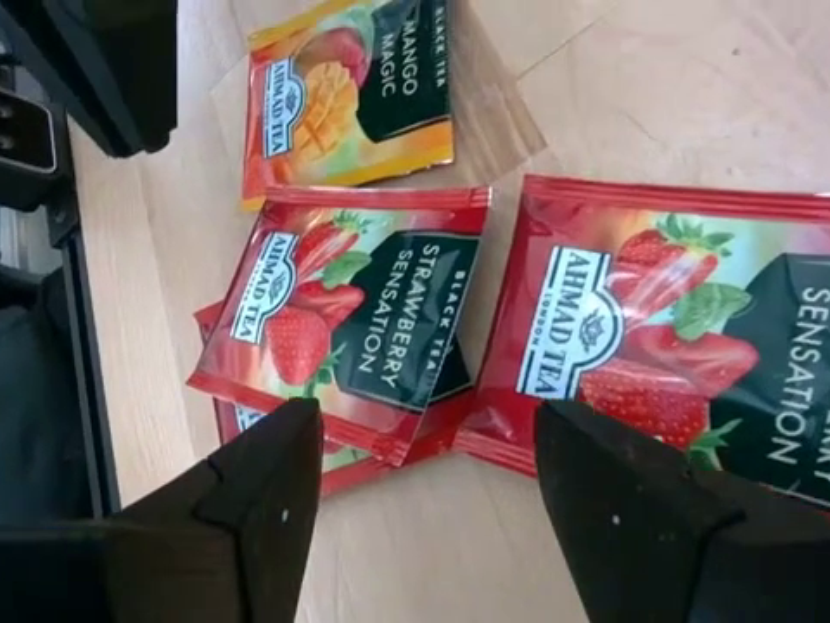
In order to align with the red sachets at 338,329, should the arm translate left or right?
left

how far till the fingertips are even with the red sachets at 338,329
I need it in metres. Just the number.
0.035

